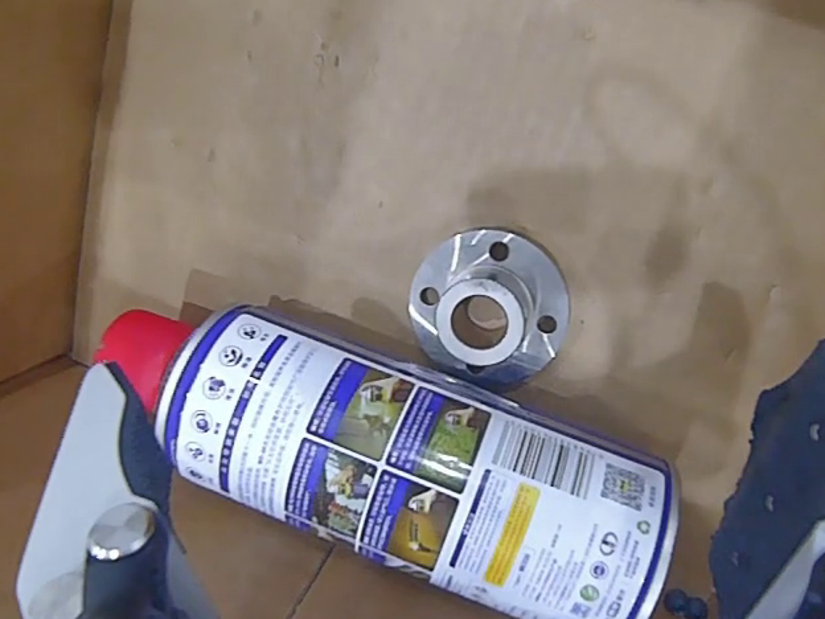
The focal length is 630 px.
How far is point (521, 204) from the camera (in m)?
0.21
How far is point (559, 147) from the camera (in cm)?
20.6
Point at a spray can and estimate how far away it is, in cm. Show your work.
Pixel: (415, 475)
Opposite edges: (168, 371), (667, 572)
Size in the image = √((667 - 168)² + (572 - 371)²) = 538 px
Physical size ≈ 15.9 cm
Distance = focal length × physical size / size in the image = 630 × 15.9 / 538 = 18.6 cm
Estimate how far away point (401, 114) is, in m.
0.21
